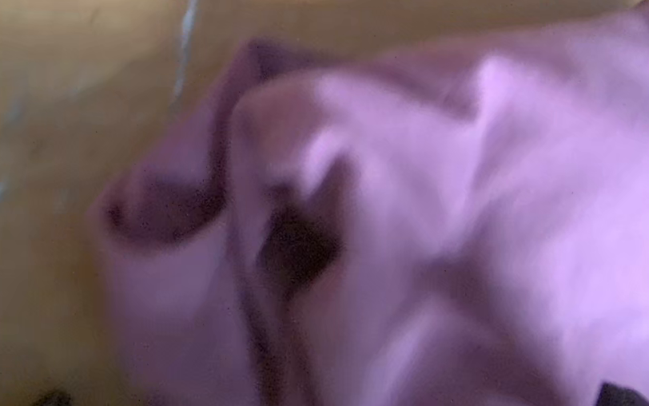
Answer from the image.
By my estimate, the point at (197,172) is 10.4 centimeters from the camera.
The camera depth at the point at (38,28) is 9.9 centimeters.
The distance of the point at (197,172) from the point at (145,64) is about 2.5 centimeters.
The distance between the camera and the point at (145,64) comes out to 10.8 centimeters.
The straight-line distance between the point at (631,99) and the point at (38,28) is 12.8 centimeters.
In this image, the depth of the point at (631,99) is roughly 12.3 centimeters.
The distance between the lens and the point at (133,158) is 10.7 centimeters.
